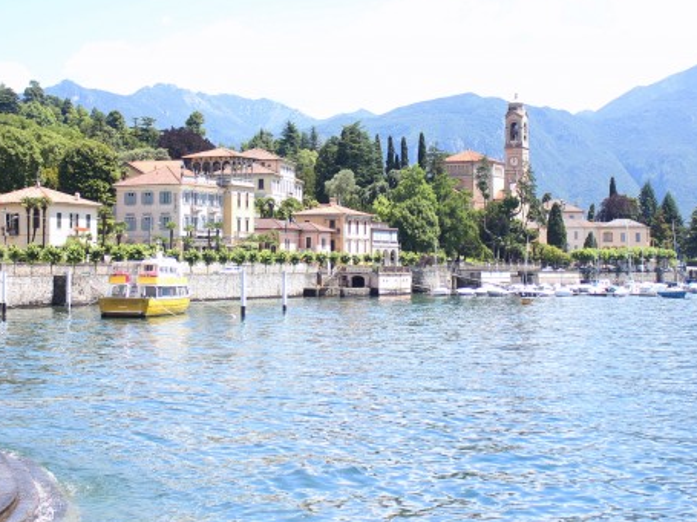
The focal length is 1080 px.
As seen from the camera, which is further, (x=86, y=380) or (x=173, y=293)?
(x=173, y=293)

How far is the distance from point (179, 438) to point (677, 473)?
11.9 m

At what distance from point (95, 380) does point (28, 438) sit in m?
12.3

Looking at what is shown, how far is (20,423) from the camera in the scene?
28.3m

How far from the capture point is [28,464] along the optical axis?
2256 cm

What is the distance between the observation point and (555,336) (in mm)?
65318

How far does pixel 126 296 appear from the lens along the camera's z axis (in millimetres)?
70840

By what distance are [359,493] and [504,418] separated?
1096 centimetres

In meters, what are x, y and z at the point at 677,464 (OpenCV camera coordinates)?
(7.59, 4.69, 25.55)

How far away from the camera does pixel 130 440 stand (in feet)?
88.1

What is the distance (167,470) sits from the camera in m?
23.5

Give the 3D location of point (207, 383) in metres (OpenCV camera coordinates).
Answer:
(-5.04, 4.37, 38.61)

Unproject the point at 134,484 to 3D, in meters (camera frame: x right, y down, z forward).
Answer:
(-4.36, 4.54, 22.02)

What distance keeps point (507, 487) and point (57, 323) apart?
46.4 m

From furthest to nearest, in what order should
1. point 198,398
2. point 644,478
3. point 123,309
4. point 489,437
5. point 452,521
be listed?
1. point 123,309
2. point 198,398
3. point 489,437
4. point 644,478
5. point 452,521

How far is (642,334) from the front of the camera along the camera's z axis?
68662 mm

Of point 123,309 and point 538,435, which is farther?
point 123,309

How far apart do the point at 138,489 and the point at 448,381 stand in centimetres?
2054

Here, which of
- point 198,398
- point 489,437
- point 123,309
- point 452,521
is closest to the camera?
point 452,521

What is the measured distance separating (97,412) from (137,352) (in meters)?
18.2

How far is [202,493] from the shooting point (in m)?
21.6

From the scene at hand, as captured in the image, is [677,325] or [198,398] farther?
[677,325]

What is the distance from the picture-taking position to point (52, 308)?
78.2 meters
